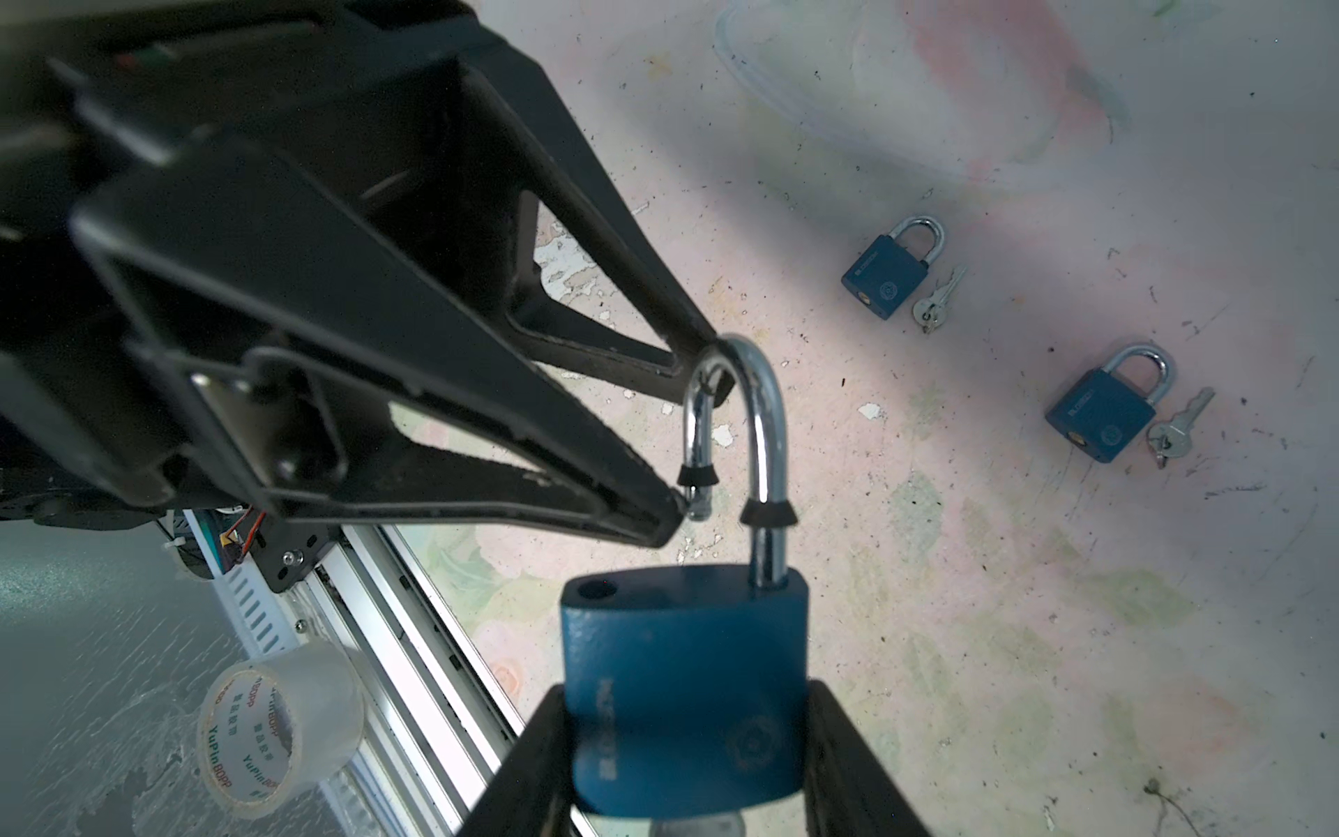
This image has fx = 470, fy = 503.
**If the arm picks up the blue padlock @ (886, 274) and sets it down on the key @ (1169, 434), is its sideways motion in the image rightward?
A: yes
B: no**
A

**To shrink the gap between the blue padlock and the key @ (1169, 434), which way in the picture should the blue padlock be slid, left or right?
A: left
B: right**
B

